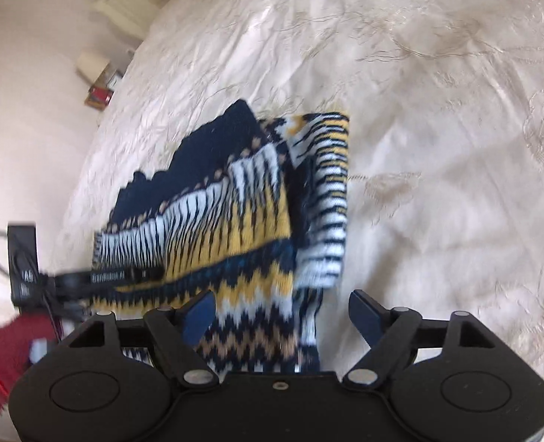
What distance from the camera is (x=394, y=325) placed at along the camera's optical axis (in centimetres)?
7.8

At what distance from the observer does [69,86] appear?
1402 mm

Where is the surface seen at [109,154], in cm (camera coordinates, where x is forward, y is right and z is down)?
(61.6, -42.0, -17.5)

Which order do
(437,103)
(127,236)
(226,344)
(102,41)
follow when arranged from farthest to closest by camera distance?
(102,41) → (127,236) → (226,344) → (437,103)

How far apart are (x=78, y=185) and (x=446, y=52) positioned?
0.94 meters

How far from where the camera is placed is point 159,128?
43.9 centimetres

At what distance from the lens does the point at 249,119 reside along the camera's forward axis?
259 millimetres

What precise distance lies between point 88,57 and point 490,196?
2.11 meters

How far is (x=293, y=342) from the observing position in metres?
0.15

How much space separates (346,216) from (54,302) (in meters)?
0.26

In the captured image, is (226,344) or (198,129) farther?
(198,129)

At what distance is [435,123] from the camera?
5.91 inches

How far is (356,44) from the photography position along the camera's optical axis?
216 millimetres

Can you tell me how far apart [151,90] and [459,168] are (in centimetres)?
70.8

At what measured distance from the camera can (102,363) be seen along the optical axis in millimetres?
53

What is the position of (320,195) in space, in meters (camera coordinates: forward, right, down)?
(0.181, 0.032, -0.017)

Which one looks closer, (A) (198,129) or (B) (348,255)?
(B) (348,255)

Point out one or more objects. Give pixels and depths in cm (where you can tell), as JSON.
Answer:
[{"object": "striped sleeve", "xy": [327, 196], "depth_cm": 17.8}, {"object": "red sleeve", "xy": [3, 356]}, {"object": "sweater", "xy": [234, 225], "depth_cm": 21.7}, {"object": "bed", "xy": [447, 173], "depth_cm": 14.0}]
